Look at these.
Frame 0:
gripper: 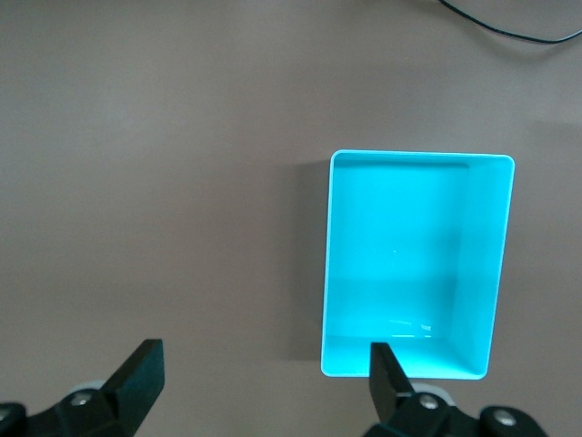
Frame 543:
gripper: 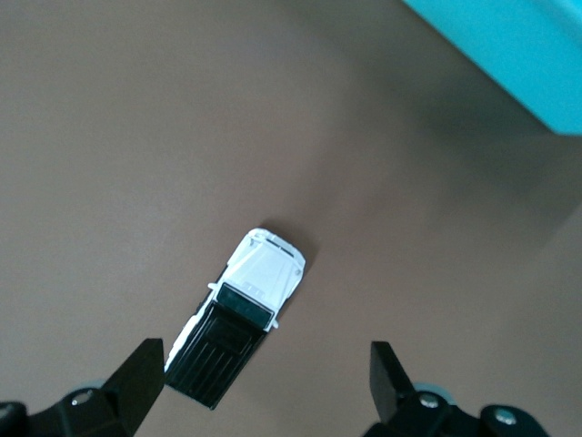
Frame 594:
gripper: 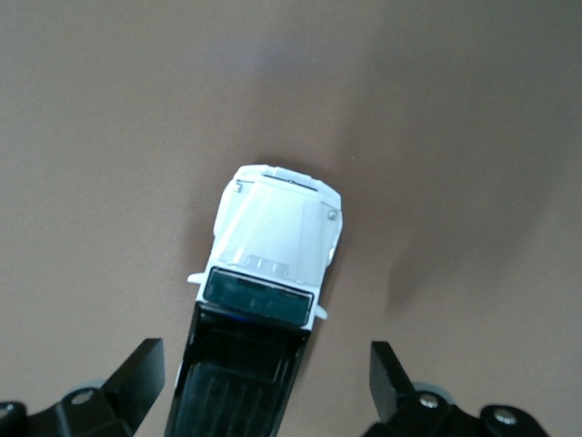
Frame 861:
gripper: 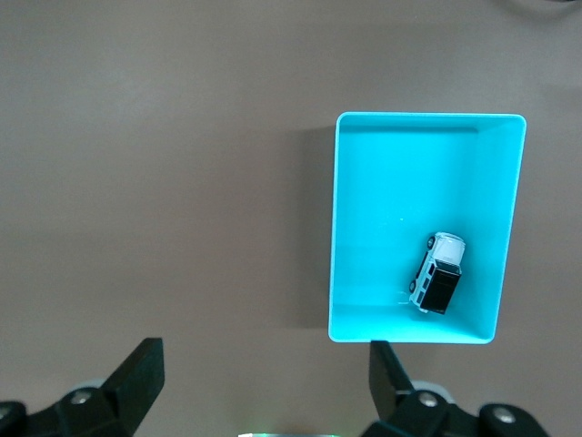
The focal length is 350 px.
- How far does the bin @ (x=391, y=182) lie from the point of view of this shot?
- 56.0 cm.
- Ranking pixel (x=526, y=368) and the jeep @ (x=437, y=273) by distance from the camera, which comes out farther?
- Pixel (x=526, y=368).
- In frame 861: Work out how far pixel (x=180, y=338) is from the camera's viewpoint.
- 62.2 cm.
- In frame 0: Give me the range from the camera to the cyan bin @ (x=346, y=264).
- 58.3 cm.
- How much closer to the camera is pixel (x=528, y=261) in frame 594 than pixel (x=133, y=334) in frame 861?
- 45.0 cm.
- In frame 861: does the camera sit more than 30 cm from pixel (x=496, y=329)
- Yes.
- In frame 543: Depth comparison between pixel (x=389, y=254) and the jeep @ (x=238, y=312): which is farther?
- Pixel (x=389, y=254).
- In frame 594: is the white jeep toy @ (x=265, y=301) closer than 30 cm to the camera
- Yes.
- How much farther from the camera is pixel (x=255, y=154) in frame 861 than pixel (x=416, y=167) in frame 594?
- 38.8 cm.
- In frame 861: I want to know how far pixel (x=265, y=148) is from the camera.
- 55.1 cm.
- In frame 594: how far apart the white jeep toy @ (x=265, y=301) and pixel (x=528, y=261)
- 13.3 cm.
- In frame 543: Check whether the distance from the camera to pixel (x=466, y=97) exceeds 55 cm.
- No.
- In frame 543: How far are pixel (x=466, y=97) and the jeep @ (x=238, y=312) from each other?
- 22.4 cm.
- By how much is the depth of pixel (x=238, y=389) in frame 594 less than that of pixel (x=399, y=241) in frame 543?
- 14.4 cm.
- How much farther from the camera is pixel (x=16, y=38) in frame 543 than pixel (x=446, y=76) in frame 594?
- 9.0 cm.
